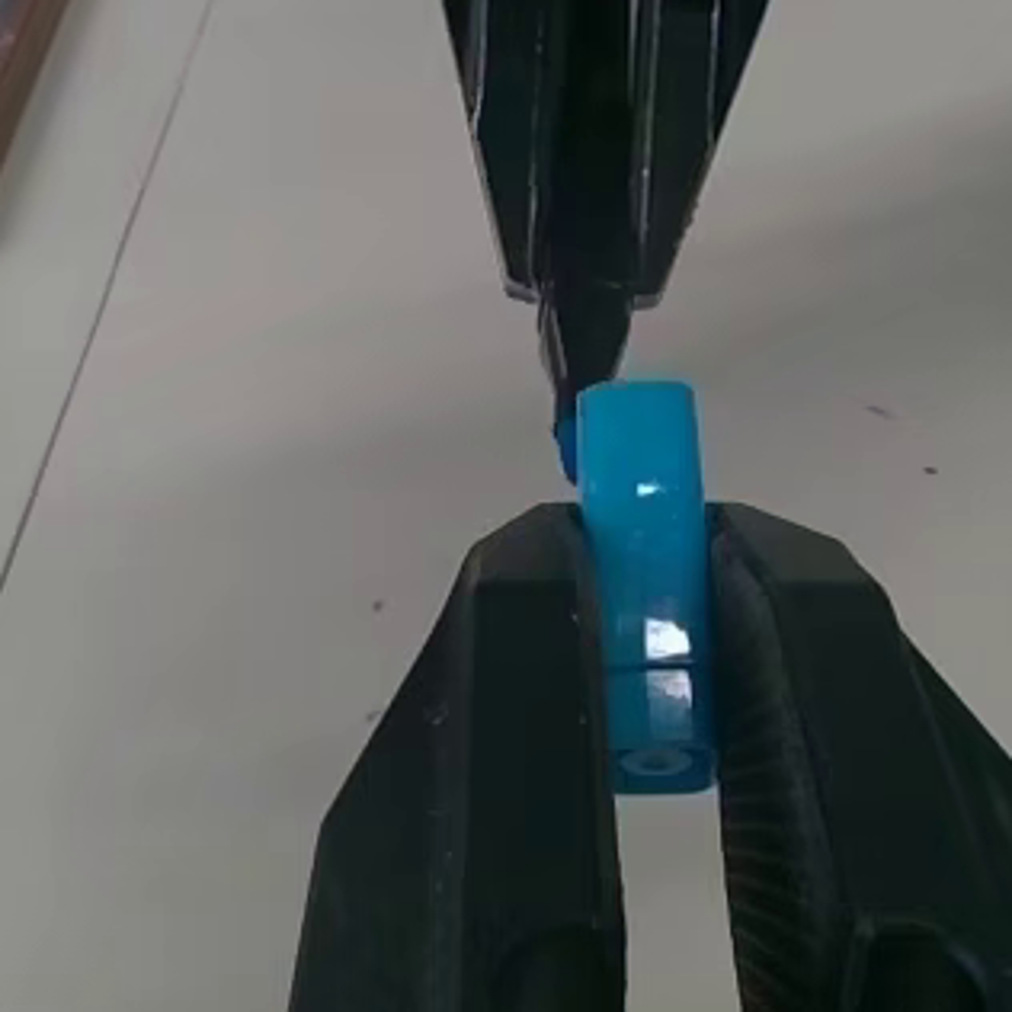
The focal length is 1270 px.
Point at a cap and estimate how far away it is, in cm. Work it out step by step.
Location: (642, 539)
Endpoints: (634, 383), (660, 792)
Size in pixels = sqrt((660 - 634)^2 + (792 - 383)^2) = 410 px
Real size ≈ 3.1 cm
Depth = focal length * real size / size in pixels = 1270 * 3.1 / 410 = 9.6 cm
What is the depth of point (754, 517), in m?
0.097
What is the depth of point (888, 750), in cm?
6.8
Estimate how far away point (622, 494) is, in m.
0.097
